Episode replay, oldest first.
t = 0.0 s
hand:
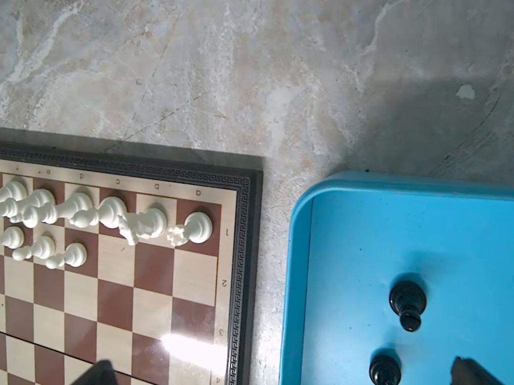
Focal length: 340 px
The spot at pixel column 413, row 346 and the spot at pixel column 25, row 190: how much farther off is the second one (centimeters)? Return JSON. {"estimate_cm": 7.8}
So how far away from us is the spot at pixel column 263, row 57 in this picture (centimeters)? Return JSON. {"estimate_cm": 20.6}
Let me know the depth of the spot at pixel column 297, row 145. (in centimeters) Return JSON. {"estimate_cm": 20.4}
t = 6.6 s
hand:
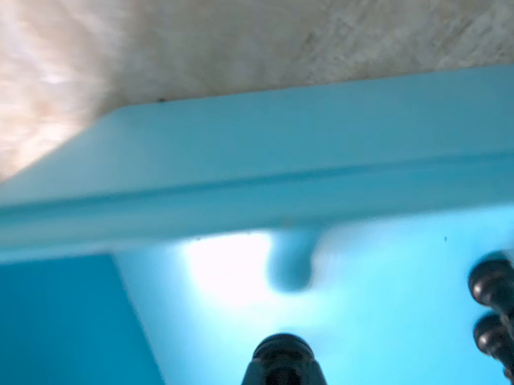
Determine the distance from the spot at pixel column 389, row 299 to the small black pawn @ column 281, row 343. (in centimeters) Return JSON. {"estimate_cm": 4.4}
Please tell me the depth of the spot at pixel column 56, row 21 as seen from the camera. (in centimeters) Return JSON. {"estimate_cm": 9.0}
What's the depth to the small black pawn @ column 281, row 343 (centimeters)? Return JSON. {"estimate_cm": 10.1}
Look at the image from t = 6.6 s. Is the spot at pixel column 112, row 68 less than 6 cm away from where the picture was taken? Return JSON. {"estimate": false}
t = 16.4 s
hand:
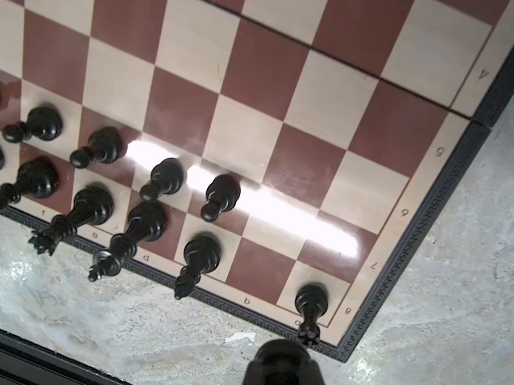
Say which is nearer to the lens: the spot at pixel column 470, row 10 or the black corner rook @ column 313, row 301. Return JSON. {"estimate": "spot at pixel column 470, row 10"}
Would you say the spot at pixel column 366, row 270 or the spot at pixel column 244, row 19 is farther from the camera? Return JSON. {"estimate": "spot at pixel column 366, row 270"}
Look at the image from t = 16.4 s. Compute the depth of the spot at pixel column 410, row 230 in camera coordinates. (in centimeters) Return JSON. {"estimate_cm": 15.7}
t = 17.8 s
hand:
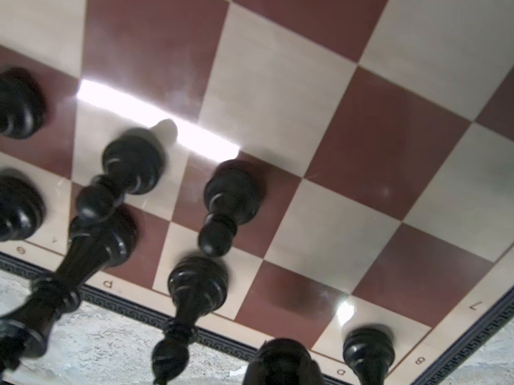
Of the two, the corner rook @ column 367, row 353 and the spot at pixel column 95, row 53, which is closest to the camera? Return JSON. {"estimate": "spot at pixel column 95, row 53"}
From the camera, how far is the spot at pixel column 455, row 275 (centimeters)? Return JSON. {"estimate_cm": 10.0}
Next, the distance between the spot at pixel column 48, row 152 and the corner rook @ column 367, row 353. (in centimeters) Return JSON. {"estimate_cm": 11.6}
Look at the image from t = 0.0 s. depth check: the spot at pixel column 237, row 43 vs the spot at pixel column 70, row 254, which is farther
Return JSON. {"estimate": "spot at pixel column 70, row 254"}
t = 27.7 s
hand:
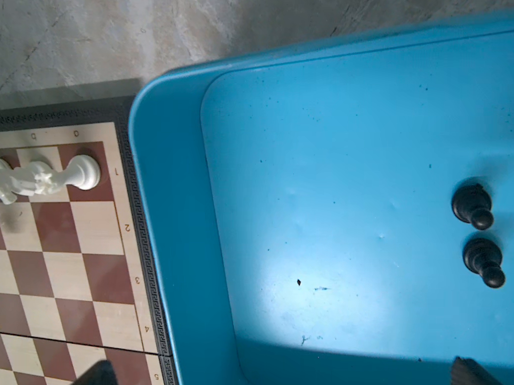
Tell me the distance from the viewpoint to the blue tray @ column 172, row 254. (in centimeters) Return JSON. {"estimate_cm": 14.8}
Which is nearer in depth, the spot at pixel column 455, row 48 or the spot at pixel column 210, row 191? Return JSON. {"estimate": "spot at pixel column 455, row 48"}
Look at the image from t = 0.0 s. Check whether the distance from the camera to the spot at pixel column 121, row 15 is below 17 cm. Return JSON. {"estimate": false}
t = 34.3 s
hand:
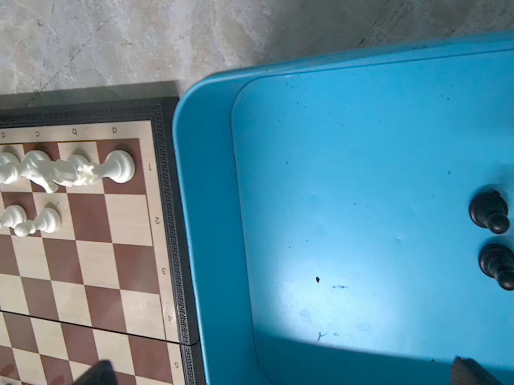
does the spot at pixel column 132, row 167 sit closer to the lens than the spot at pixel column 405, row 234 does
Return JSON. {"estimate": false}
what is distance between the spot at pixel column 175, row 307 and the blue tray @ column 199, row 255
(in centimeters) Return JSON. {"estimate_cm": 8.3}
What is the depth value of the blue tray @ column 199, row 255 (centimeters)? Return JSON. {"estimate_cm": 15.4}
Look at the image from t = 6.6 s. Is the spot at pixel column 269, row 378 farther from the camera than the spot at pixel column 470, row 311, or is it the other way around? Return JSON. {"estimate": "spot at pixel column 470, row 311"}
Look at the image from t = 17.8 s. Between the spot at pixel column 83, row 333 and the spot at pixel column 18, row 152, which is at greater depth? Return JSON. {"estimate": "spot at pixel column 83, row 333"}
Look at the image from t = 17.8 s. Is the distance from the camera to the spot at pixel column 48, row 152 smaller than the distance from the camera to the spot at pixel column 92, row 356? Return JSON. {"estimate": true}
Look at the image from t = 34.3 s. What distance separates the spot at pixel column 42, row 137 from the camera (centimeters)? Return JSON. {"estimate_cm": 22.9}
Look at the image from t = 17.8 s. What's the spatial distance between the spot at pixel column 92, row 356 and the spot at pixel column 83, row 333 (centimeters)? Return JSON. {"estimate_cm": 1.7}
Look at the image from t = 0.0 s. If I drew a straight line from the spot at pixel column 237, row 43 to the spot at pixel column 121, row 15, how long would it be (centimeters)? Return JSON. {"estimate_cm": 9.1}
